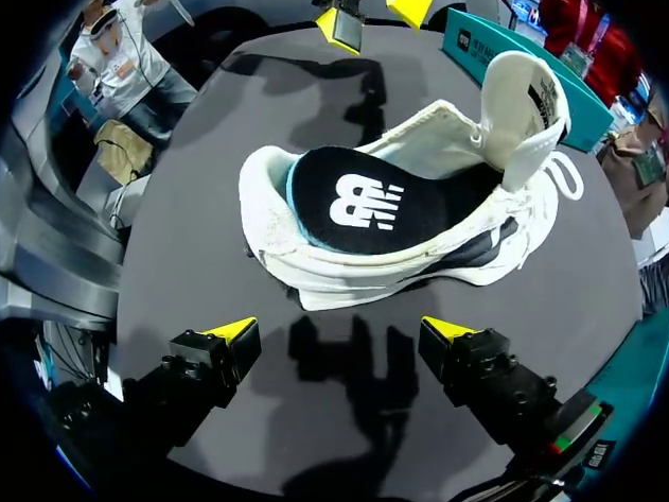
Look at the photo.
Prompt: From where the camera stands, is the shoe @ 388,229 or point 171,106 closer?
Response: Going with the shoe @ 388,229.

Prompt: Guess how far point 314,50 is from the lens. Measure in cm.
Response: 37.4 centimeters or so.

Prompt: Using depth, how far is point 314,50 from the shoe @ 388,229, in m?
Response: 0.536 meters or so.

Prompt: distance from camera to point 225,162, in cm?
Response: Around 25.1 centimeters.

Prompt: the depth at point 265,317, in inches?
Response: The camera is 7.2 inches from point 265,317.

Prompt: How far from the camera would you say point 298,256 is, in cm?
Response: Around 10.0 centimeters.

